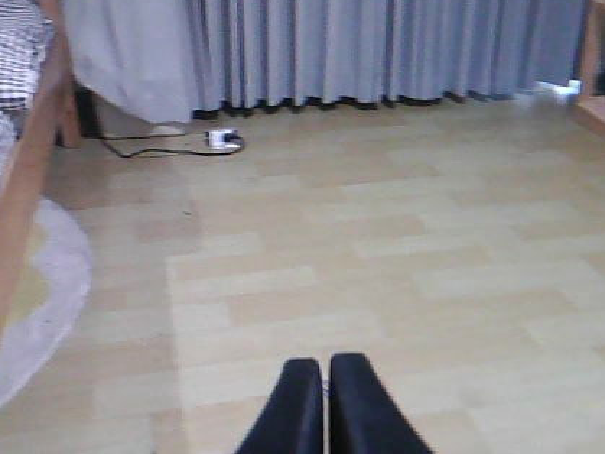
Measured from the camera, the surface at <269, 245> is 6.6 feet away.
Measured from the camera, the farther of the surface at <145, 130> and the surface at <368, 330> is the surface at <145, 130>.
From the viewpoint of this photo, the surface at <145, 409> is 4.7 feet away.
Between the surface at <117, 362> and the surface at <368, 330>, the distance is 1.9 feet.
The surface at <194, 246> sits 6.6 feet from the camera.
